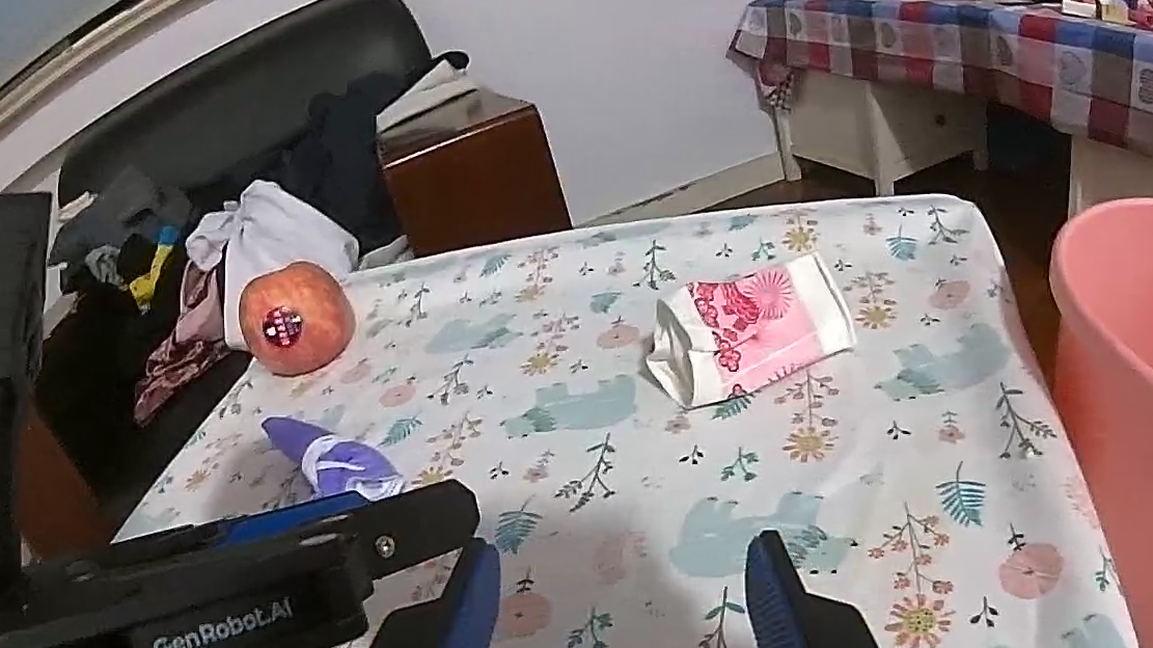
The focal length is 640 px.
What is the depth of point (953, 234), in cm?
33.1
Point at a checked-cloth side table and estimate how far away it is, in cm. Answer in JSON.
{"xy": [1014, 53], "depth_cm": 83.3}
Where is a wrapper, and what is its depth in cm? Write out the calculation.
Pixel: (747, 334)
Endpoints: (644, 362), (842, 300)
Apparent span = √((842 - 644)² + (362 - 300)²) = 207 px
Physical span ≈ 9.7 cm
Depth = focal length · physical span / apparent span = 640 · 9.7 / 207 = 30.0 cm
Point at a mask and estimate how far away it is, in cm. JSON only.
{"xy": [334, 458], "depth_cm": 27.8}
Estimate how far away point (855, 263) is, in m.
0.345
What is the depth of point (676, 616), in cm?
20.3
